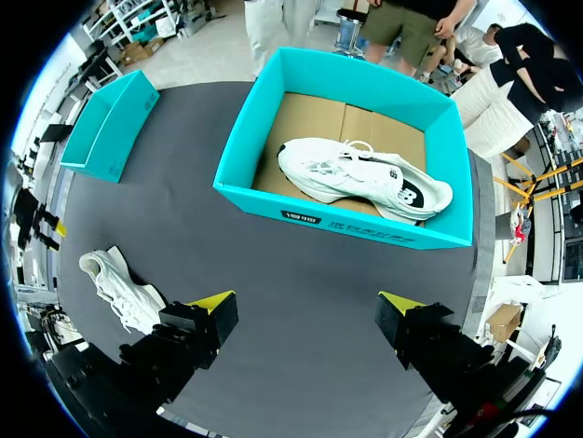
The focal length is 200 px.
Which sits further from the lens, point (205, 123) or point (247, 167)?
point (205, 123)
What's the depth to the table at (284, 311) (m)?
0.325m
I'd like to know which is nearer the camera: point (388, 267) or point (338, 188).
point (338, 188)
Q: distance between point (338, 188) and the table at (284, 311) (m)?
0.232m
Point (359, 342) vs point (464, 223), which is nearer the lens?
point (464, 223)
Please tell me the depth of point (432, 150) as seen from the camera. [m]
0.332m
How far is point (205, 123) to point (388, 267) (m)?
0.506m
